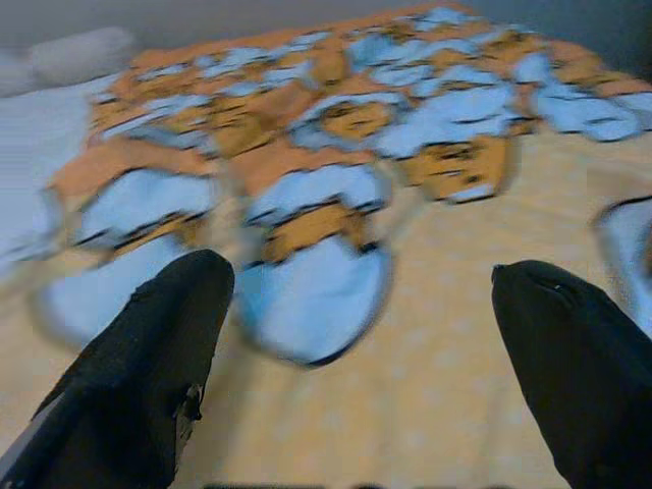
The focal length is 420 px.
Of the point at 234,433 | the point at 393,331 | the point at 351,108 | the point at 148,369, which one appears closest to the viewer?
the point at 148,369

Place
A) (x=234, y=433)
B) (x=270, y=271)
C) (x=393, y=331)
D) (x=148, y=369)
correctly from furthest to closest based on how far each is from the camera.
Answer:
(x=270, y=271) → (x=393, y=331) → (x=234, y=433) → (x=148, y=369)

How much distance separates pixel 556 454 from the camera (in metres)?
0.08

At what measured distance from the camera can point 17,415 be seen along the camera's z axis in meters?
0.22

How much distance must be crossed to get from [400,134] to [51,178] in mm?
385

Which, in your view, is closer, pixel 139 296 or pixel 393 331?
pixel 139 296

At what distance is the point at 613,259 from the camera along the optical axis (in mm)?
291

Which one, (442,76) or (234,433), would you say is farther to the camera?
(442,76)

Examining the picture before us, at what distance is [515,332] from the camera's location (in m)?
0.09

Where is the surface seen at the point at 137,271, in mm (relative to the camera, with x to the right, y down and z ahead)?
(-143, 21, 311)

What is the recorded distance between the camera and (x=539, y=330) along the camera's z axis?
8.3cm

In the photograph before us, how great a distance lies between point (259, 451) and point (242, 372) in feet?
0.17

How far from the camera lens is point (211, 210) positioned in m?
0.38

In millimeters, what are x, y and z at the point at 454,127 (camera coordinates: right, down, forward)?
(148, -136, 490)

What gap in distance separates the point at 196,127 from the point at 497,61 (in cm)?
47.2

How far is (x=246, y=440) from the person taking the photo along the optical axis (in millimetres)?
238

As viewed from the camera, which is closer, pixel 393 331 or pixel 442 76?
pixel 393 331

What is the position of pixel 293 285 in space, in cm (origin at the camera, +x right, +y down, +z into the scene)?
(-2.7, 3.2, 32.2)

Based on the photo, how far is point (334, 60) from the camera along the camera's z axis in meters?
0.75

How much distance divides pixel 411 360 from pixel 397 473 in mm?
67

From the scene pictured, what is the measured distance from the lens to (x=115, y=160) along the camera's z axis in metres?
0.44

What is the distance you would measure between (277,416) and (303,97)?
532 mm

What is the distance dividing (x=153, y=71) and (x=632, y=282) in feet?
3.45
